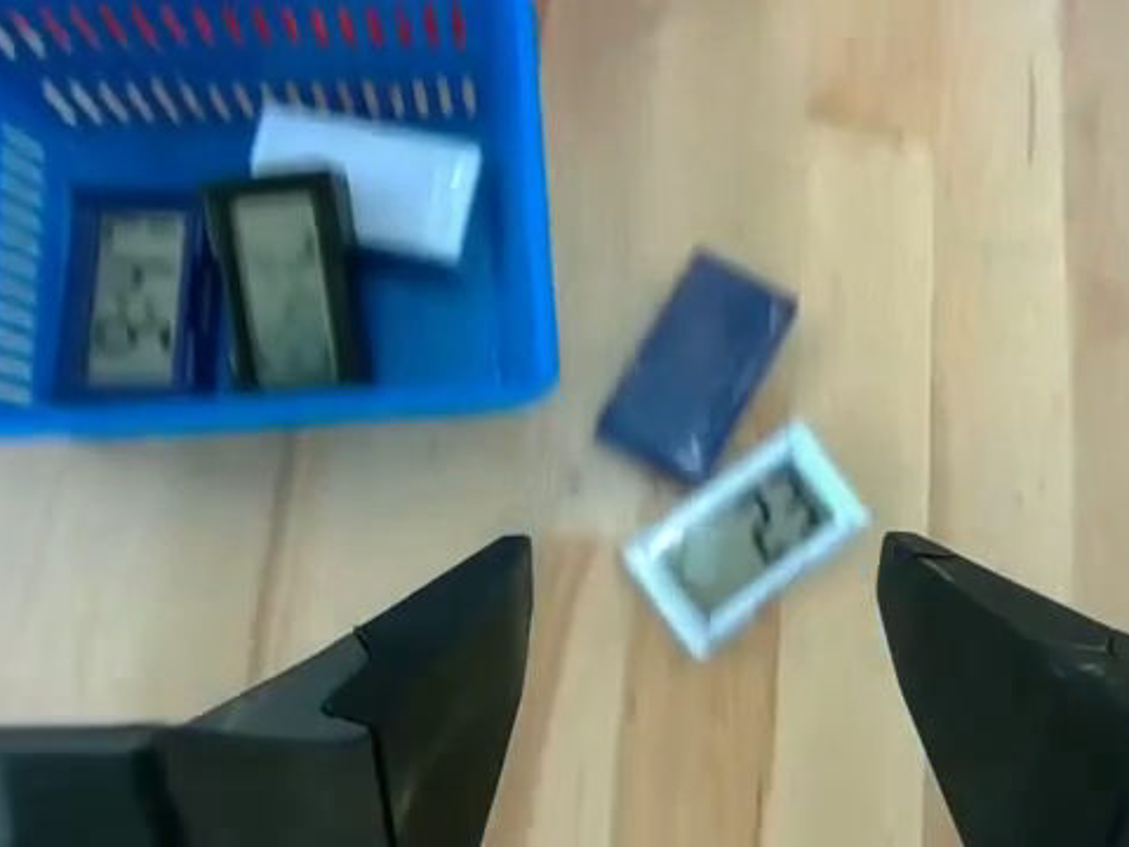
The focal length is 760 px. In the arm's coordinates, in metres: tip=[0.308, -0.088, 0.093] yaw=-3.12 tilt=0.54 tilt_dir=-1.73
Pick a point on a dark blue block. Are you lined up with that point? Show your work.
Dark blue block: at (711, 344)
Going straight down, the gripper lands at: (643, 569)
Gap right in the picture ~ 0.019 m
Gap up in the picture ~ 0.063 m
Picture right, in the arm's axes = (cos(yaw), sin(yaw)) = (cos(-3.12), sin(-3.12)) = (-1.000, -0.022)
Picture up, in the arm's axes = (-sin(yaw), cos(yaw)) = (0.022, -1.000)
Move = gap right * picture right + gap up * picture up = 0.019 * (-1.000, -0.022) + 0.063 * (0.022, -1.000) = (-0.018, -0.063) m
New position = tip + move = (0.308, -0.088) + (-0.018, -0.063) = (0.290, -0.151) m
Distance to move = sqrt((-0.018)**2 + (-0.063)**2) = 0.066 m
Lined up (within 0.02 m)? 0.066 >= 0.02, so no
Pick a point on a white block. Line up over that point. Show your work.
White block: at (412, 168)
Going straight down, the gripper lands at: (643, 569)
Gap right in the picture ~ -0.066 m
Gap up in the picture ~ 0.112 m
Picture right, in the arm's axes = (cos(yaw), sin(yaw)) = (cos(-3.12), sin(-3.12)) = (-1.000, -0.022)
Picture up, in the arm's axes = (-sin(yaw), cos(yaw)) = (0.022, -1.000)
Move = gap right * picture right + gap up * picture up = -0.066 * (-1.000, -0.022) + 0.112 * (0.022, -1.000) = (0.068, -0.111) m
New position = tip + move = (0.308, -0.088) + (0.068, -0.111) = (0.376, -0.199) m
Distance to move = sqrt(0.068**2 + (-0.111)**2) = 0.130 m
Lined up before moving (within 0.02 m)? 0.130 >= 0.02, so no
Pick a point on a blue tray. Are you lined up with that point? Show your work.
Blue tray: at (57, 97)
Going straight down, the gripper lands at: (643, 569)
Gap right in the picture ~ -0.162 m
Gap up in the picture ~ 0.129 m
Picture right, in the arm's axes = (cos(yaw), sin(yaw)) = (cos(-3.12), sin(-3.12)) = (-1.000, -0.022)
Picture up, in the arm's axes = (-sin(yaw), cos(yaw)) = (0.022, -1.000)
Move = gap right * picture right + gap up * picture up = -0.162 * (-1.000, -0.022) + 0.129 * (0.022, -1.000) = (0.165, -0.125) m
New position = tip + move = (0.308, -0.088) + (0.165, -0.125) = (0.473, -0.213) m
Distance to move = sqrt(0.165**2 + (-0.125)**2) = 0.207 m
Lined up (within 0.02 m)? 0.207 >= 0.02, so no
